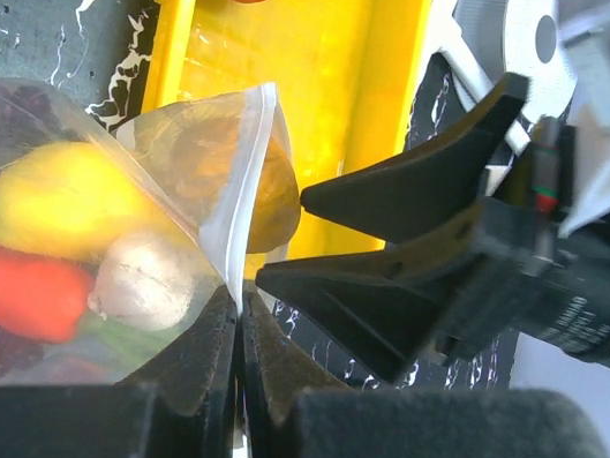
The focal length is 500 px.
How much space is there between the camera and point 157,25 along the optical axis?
36.4cm

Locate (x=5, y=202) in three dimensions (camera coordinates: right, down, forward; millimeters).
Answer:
(-137, -12, 213)

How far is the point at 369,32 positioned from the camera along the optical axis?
0.51 meters

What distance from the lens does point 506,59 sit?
57.7 centimetres

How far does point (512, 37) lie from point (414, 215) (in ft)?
1.37

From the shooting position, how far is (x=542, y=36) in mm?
630

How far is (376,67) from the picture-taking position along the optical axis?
1.645 ft

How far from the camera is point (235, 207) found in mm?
141

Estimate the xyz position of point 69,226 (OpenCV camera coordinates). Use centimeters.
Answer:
(-10.4, -0.1, 20.9)

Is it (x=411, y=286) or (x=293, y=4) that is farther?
(x=293, y=4)

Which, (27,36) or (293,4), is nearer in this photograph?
(27,36)

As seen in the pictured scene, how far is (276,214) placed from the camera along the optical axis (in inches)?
10.02

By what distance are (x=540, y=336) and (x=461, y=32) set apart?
1.654ft

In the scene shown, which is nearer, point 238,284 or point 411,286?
point 238,284

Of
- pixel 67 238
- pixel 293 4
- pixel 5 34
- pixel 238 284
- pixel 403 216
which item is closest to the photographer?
pixel 238 284

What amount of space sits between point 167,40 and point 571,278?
26.0 cm

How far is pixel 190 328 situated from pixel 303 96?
39.1 cm

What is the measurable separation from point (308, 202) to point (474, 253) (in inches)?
5.13

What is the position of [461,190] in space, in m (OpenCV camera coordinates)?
(0.072, -0.018, 0.243)

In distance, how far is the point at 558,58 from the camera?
66.2 cm

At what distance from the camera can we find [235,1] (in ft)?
1.33

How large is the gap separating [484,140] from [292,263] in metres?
0.10

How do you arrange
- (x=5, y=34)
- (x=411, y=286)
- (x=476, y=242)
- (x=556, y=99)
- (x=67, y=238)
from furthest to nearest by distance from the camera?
(x=556, y=99), (x=5, y=34), (x=67, y=238), (x=411, y=286), (x=476, y=242)
